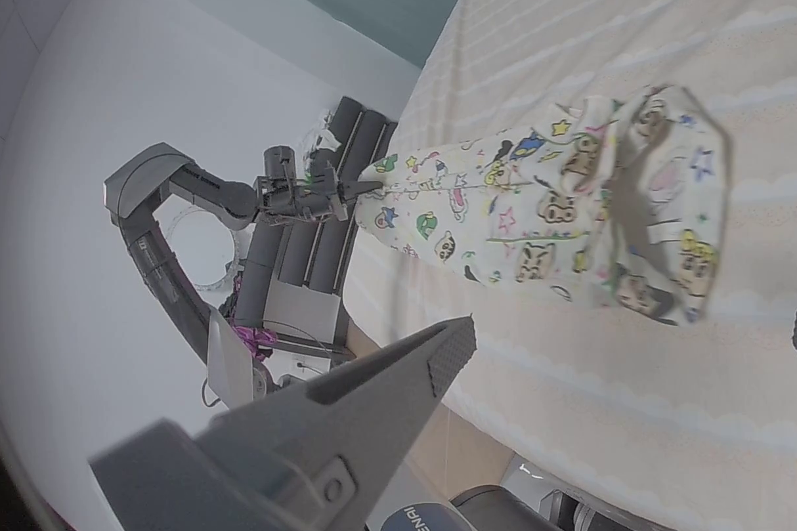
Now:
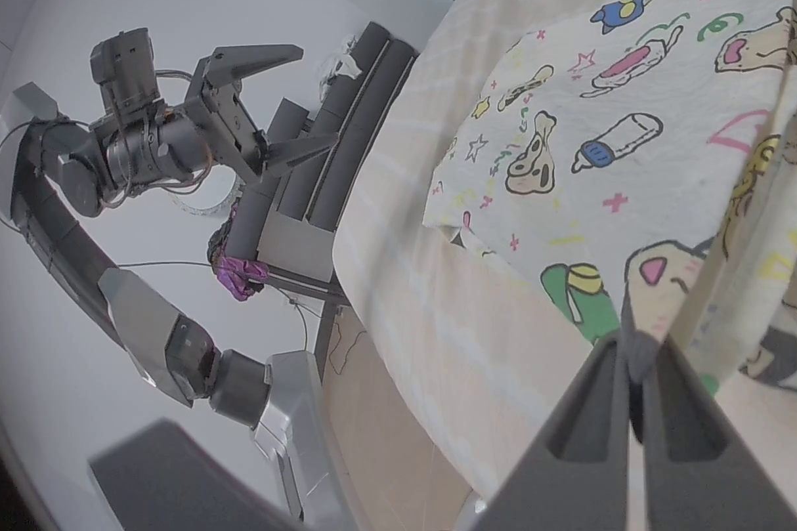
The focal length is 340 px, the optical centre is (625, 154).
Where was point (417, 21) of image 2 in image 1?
[385, 90]
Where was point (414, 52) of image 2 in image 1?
[386, 120]
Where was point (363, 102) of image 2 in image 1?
[345, 171]
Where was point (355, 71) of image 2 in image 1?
[334, 144]
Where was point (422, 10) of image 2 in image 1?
[389, 79]
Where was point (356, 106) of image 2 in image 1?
[339, 175]
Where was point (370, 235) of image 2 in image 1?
[376, 276]
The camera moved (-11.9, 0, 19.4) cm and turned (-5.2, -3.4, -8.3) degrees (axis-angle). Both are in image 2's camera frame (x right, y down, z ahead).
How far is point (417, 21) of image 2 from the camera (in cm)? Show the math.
Same point in image 1: (385, 90)
Lens distortion: too large to triangulate
Estimated depth ≈ 184.7 cm
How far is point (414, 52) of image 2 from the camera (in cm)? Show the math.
Same point in image 1: (386, 120)
Lens distortion: too large to triangulate
Estimated depth ≈ 186.3 cm
